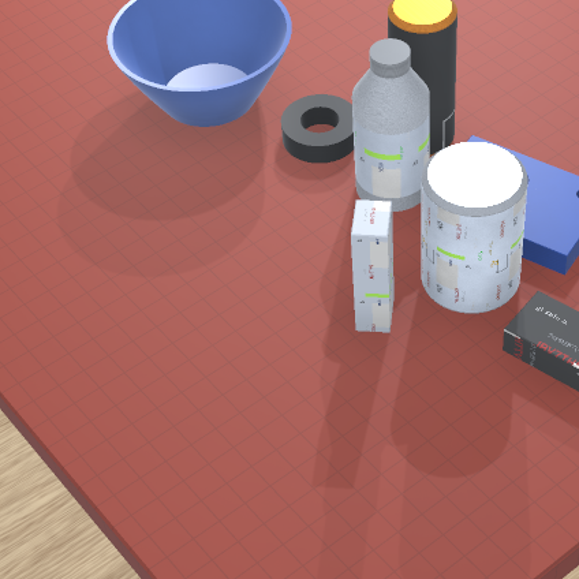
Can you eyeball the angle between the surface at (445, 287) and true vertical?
about 0°
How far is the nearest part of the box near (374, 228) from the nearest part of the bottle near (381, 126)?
about 8.9 cm
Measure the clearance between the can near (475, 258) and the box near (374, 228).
about 2.3 cm
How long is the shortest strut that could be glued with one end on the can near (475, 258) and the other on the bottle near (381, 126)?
about 5.1 cm
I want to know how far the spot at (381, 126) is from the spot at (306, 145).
about 11.0 cm
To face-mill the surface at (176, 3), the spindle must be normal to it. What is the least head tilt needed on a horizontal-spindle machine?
about 25°
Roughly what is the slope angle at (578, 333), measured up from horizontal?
about 0°
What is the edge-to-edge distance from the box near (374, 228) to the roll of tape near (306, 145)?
about 14.8 cm
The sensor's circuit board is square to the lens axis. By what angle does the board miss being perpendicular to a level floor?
about 48°
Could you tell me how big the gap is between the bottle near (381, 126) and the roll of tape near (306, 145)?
about 2.2 cm
